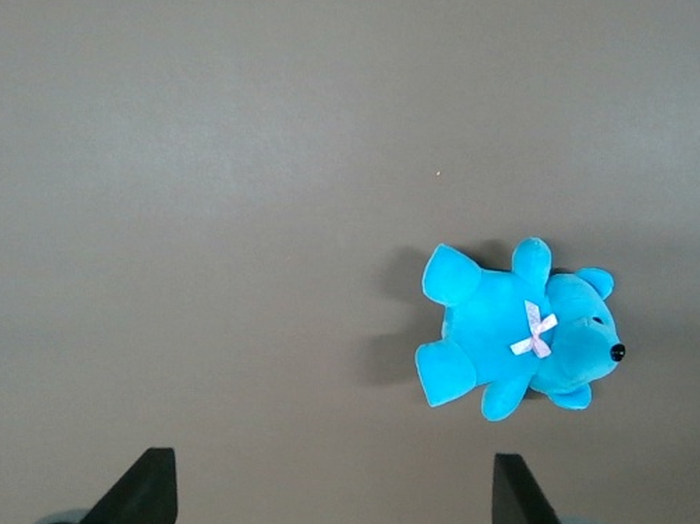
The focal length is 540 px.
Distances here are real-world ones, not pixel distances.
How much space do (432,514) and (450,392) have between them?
171 mm

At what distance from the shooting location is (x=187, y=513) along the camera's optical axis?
62.4 cm

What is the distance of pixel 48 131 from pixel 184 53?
158 millimetres

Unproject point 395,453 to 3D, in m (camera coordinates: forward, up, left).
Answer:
(0.567, -0.205, -0.049)

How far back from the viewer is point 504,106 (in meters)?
0.51

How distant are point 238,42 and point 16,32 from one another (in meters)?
0.21

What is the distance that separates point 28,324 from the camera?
0.57 m

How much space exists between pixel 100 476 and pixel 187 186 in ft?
1.15

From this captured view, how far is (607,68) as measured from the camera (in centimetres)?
49.7

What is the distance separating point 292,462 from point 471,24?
476 mm

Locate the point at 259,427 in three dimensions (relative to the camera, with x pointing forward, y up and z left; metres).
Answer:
(0.575, -0.178, 0.097)

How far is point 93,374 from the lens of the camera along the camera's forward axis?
0.58 m

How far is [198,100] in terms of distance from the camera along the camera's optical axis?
1.741ft

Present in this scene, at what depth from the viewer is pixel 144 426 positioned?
0.59 metres

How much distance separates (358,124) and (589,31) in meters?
0.23

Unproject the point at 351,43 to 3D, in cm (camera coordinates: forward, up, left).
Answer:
(51.1, 20.4, -0.2)

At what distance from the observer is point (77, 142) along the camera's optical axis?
0.54m

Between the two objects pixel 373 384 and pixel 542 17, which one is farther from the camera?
pixel 373 384

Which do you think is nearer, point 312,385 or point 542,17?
point 542,17

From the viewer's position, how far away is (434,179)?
1.716ft
